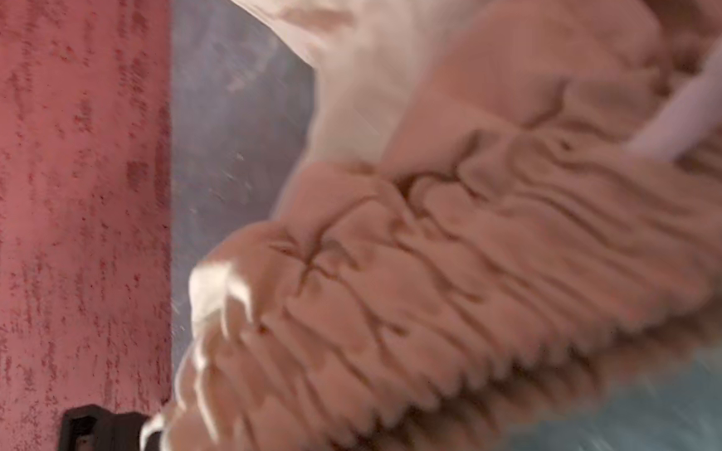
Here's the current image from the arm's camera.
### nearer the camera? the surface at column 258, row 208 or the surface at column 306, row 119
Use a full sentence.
Of the surface at column 258, row 208 and the surface at column 306, row 119, the lower depth value goes to the surface at column 306, row 119.

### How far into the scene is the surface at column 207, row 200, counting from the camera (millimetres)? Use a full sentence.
The z-distance from the camera to the surface at column 207, row 200 is 583 millimeters.

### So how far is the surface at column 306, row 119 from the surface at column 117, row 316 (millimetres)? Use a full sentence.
Between the surface at column 306, row 119 and the surface at column 117, row 316, the distance is 495 millimeters.

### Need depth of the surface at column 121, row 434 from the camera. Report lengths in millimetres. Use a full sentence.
In this image, the depth of the surface at column 121, row 434 is roughly 193 millimeters.

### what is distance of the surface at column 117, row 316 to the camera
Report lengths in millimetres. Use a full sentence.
The depth of the surface at column 117, row 316 is 741 millimeters.

